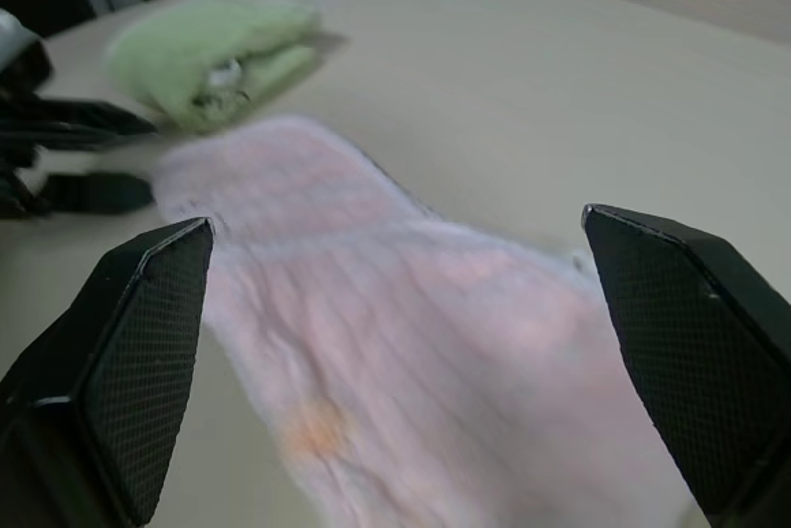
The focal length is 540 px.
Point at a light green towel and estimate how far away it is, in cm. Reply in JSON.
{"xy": [207, 57], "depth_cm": 38.8}
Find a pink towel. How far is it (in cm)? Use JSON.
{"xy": [431, 370], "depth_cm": 22.2}
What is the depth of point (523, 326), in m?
0.228
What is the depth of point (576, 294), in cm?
23.6
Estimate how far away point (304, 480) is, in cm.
19.8
